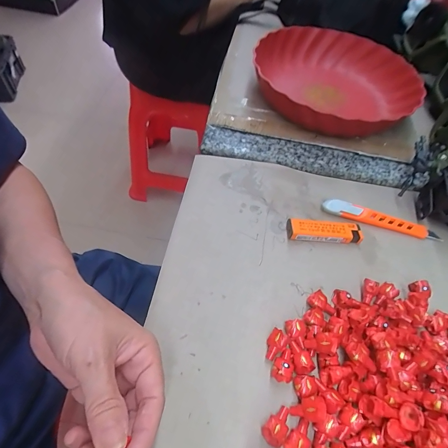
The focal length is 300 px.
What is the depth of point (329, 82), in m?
0.423
